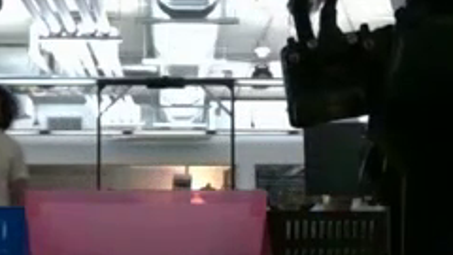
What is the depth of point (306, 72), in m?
0.304
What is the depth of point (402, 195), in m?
0.275
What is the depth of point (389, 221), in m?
0.321
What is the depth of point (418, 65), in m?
0.223
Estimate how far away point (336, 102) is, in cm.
32.0
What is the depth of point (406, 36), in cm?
22.9
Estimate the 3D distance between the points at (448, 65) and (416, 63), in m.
0.011
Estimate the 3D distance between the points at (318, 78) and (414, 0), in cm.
6.1
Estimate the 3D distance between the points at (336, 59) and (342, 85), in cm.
1.7
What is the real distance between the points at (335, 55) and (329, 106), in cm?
4.5
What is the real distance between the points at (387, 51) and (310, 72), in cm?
3.8
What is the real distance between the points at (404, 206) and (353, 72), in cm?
7.1
